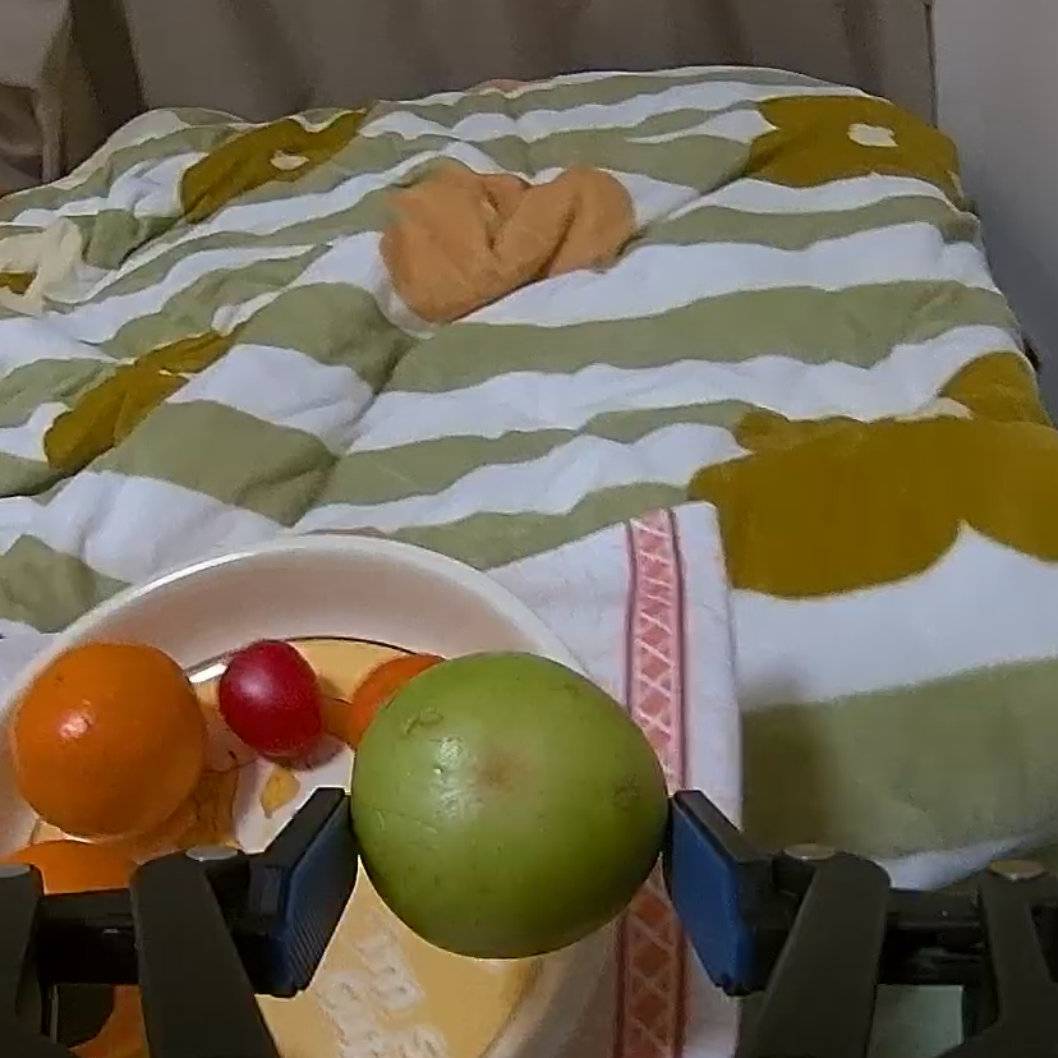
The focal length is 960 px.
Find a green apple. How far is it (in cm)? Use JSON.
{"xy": [506, 803], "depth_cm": 12.1}
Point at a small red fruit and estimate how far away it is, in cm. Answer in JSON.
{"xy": [266, 688], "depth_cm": 26.2}
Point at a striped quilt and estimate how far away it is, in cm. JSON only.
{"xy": [492, 325], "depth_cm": 74.7}
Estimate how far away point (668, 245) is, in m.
0.750
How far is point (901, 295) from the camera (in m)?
0.636
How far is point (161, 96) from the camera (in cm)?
122.0
